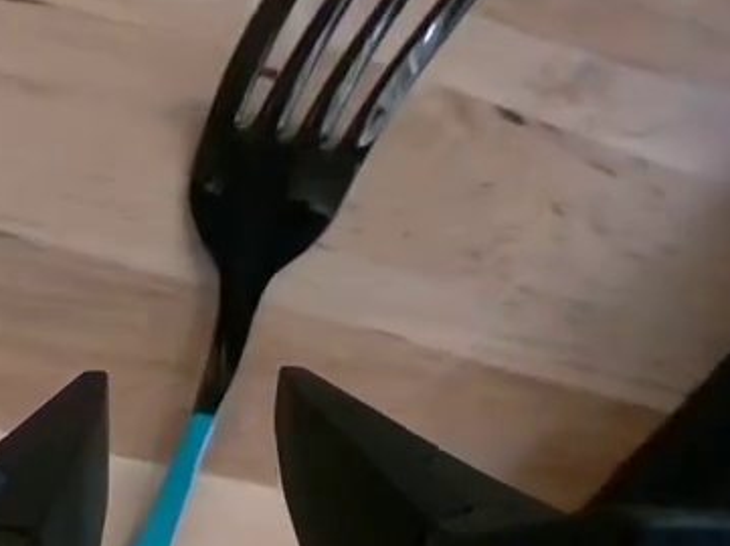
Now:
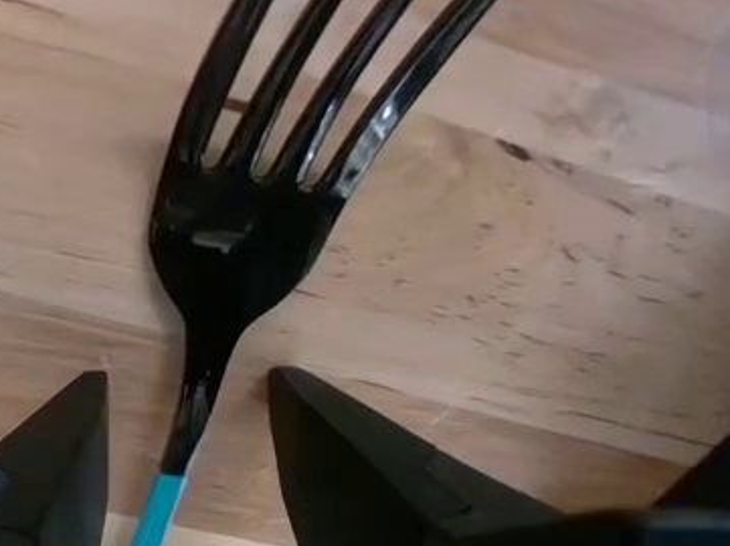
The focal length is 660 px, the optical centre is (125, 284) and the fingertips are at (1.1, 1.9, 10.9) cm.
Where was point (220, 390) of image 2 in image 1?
[248, 339]
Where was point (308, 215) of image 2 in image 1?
[328, 174]
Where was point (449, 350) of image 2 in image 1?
[453, 301]
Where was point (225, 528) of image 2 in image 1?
[250, 477]
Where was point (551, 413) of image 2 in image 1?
[544, 361]
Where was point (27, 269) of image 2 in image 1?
[75, 223]
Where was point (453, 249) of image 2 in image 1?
[457, 206]
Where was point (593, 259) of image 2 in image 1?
[580, 216]
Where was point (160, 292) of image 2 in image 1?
[198, 244]
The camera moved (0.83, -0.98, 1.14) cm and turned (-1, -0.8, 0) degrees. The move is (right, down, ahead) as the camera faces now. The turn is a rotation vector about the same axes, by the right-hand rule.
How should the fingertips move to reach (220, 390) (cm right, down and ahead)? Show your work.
Same point in image 1: (248, 339)
Lens distortion: small
With the camera's turn undone = (248, 339) rotated by (1, 0.8, 0) degrees = (257, 328)
Parallax in y = 328 - 390 = -62 px
Pixels from centre = 328 - 284 = 44 px
Depth = (focal length * move down - pixels from centre * move ahead) / parallax = (660 * (-0.98) - 44 * 1.14) / (-62) = (-646.8 - 50.16) / (-62) = -696.96 / (-62) = 11.2 cm
Right of the camera = (x - centre x) * depth / focal length = (220 - 125) * 11.2 / 660 = 1.6 cm
Down from the camera = (y - centre y) * depth / focal length = (390 - 284) * 11.2 / 660 = 1.8 cm
From the fingertips = (right, down, depth) - fingertips = (1.6, 1.8, 11.2) - (1.1, 1.9, 10.9) = (0.5, -0.1, 0.3) cm
If I closed now, would that point be between the fingertips? yes
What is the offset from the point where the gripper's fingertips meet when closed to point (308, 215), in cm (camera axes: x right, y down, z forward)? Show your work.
Same point in image 1: (328, 174)
Lens distortion: small
With the camera's turn undone = (328, 174) rotated by (1, 0.8, 0) degrees = (339, 162)
Parallax in y = 162 - 215 = -53 px
Pixels from centre = 162 - 284 = -122 px
Depth = (focal length * move down - pixels from centre * move ahead) / parallax = (660 * (-0.98) - (-122) * 1.14) / (-53) = (-646.8 - (-139.08)) / (-53) = -507.72 / (-53) = 9.6 cm
Right of the camera = (x - centre x) * depth / focal length = (308 - 125) * 9.6 / 660 = 2.7 cm
Down from the camera = (y - centre y) * depth / focal length = (215 - 284) * 9.6 / 660 = -1.0 cm
From the fingertips = (right, down, depth) - fingertips = (2.7, -1.0, 9.6) - (1.1, 1.9, 10.9) = (1.6, -2.9, -1.3) cm
If I closed now, would that point be between the fingertips? no
